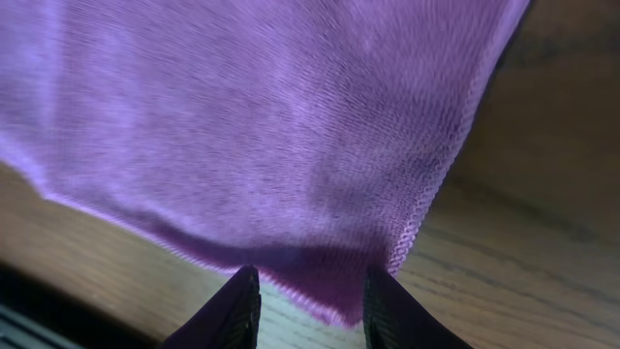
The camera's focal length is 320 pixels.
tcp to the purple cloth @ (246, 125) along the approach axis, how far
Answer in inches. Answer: Still 2.0 inches.
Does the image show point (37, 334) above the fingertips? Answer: No.
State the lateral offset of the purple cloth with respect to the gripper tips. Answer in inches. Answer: Roughly 1.0 inches to the left.
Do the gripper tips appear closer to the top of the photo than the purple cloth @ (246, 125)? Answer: No.
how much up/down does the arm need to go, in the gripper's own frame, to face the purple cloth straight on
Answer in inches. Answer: The purple cloth is 1.4 inches up.
